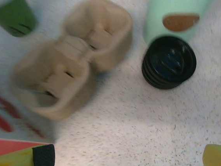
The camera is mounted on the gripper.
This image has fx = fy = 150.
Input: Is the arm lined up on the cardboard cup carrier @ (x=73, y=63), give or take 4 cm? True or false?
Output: false
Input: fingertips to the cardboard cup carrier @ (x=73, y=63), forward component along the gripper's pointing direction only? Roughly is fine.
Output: about 6 in
